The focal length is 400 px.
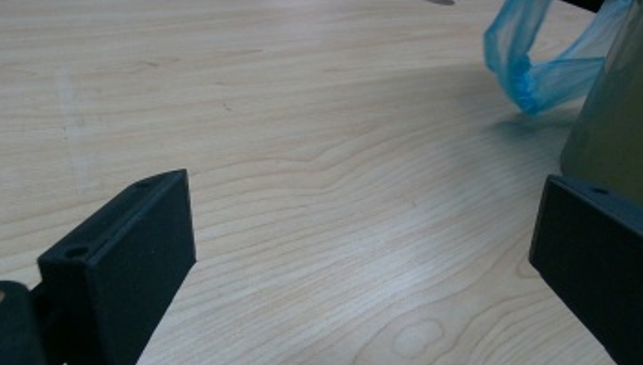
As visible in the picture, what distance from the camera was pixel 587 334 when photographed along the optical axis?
0.168 meters

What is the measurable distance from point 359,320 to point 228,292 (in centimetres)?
5.6

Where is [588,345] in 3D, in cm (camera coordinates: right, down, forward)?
(11.2, 6.9, 16.5)

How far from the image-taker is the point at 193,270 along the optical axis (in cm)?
17.3

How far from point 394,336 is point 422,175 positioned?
111 millimetres

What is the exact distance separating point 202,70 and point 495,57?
22.0cm

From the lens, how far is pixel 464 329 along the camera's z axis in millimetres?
164

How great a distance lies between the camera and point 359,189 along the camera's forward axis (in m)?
0.226

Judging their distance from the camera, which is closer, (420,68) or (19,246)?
(19,246)

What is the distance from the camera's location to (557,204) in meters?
0.087

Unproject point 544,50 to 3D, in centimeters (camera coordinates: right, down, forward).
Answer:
(25.4, -15.0, 44.4)

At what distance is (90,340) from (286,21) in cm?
41.2

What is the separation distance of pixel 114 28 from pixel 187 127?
0.182 metres

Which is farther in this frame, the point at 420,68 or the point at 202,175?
the point at 420,68

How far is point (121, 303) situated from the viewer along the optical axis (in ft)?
0.228

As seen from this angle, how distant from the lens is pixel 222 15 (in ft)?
1.368

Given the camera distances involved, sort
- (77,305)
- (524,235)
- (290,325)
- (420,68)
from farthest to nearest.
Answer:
(420,68) > (524,235) > (290,325) > (77,305)

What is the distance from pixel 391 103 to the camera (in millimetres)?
307

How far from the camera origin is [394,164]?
24.8 cm

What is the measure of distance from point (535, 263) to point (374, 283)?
0.091 m

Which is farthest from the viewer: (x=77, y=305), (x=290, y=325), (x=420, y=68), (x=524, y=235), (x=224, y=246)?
(x=420, y=68)

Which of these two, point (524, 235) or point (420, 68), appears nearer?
point (524, 235)

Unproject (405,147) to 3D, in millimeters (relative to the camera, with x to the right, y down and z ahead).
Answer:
(56, -23, 263)
